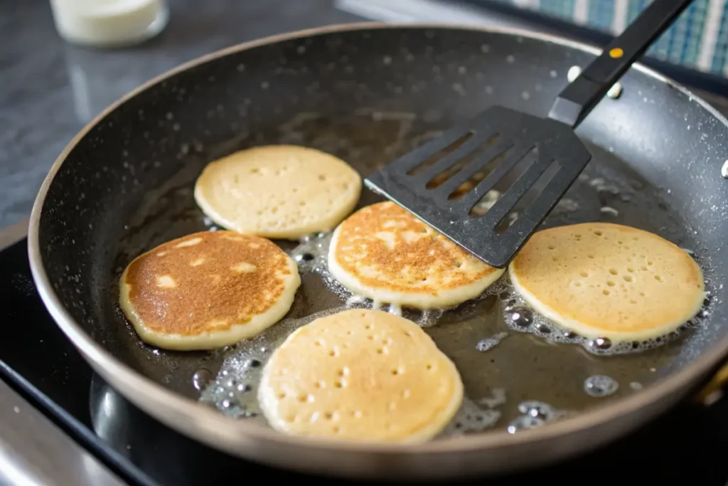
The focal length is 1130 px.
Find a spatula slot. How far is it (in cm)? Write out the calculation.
Position in the image: (464, 164)
Endpoints: (427, 188), (502, 137)
Span in the image = √((502 - 427)² + (188 - 137)²) = 91 px
Real span ≈ 4.3 cm
Distance = focal length × real span / span in the image = 1130 × 4.3 / 91 = 53.4 cm
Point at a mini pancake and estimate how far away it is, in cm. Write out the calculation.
Position in the image: (360, 381)
Endpoints: (261, 378), (462, 385)
Span in the image = √((462 - 261)² + (385 - 378)²) = 201 px
Real span ≈ 7.5 cm
Distance = focal length × real span / span in the image = 1130 × 7.5 / 201 = 42.2 cm
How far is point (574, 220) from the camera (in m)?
0.511
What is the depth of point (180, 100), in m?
0.554
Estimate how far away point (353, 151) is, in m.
0.563
